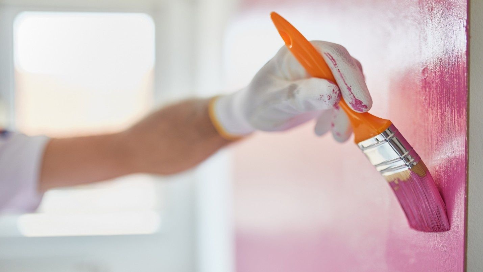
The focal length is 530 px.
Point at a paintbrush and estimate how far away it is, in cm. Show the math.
Pixel: (379, 145)
Endpoints: (272, 12), (446, 230)
Apparent span = sqrt((446 - 272)**2 + (230 - 12)**2) = 279 px
Real span ~ 21.5 cm
Depth = focal length * real span / apparent span = 530 * 21.5 / 279 = 40.8 cm
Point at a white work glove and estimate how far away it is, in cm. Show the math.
Pixel: (295, 97)
Endpoints: (211, 116), (364, 82)
Apparent span = sqrt((364 - 211)**2 + (116 - 82)**2) = 157 px
Real span ~ 15.4 cm
Depth = focal length * real span / apparent span = 530 * 15.4 / 157 = 52.0 cm
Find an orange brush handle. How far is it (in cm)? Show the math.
Pixel: (323, 71)
Endpoints: (271, 13), (375, 135)
Apparent span = sqrt((375 - 271)**2 + (135 - 13)**2) = 160 px
Real span ~ 13.4 cm
Depth = focal length * real span / apparent span = 530 * 13.4 / 160 = 44.4 cm
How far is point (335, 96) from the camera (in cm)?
43.6
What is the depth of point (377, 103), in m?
0.49
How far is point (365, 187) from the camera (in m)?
0.52
